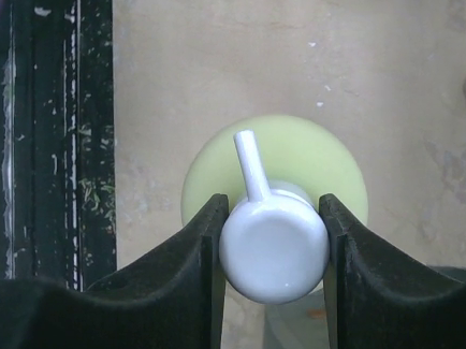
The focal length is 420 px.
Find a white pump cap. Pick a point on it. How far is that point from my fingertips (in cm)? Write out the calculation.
Where the fingertips would meet: at (275, 200), depth ~ 15.0 cm
White pump cap: at (275, 241), depth ~ 11.3 cm
Ahead = object depth - fingertip depth = 11.3 - 15.0 = -3.7 cm
Right of the fingertips ~ 0.0 cm
Down from the fingertips ~ 0.7 cm
Distance = sqrt(ahead**2 + right**2 + down**2) = sqrt((-3.7)**2 + 0.0**2 + 0.7**2) = 3.8 cm
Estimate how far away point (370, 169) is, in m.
0.50
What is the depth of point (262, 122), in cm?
16.1
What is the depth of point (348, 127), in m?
0.50
